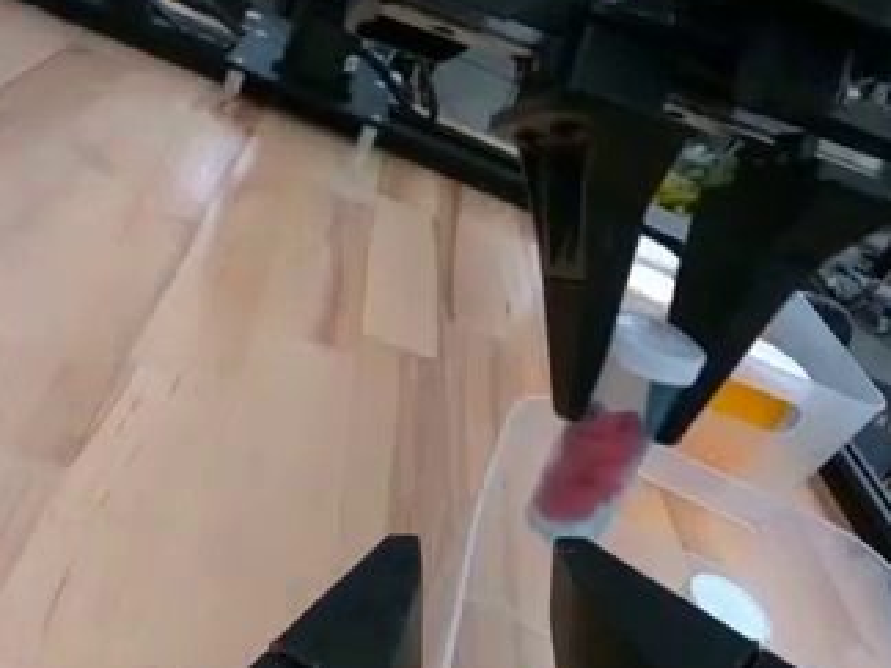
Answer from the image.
remaining stroke from the gripper tips to the white cap @ <653, 347> = 12 cm
the white cap @ <653, 347> left or right of hand = right
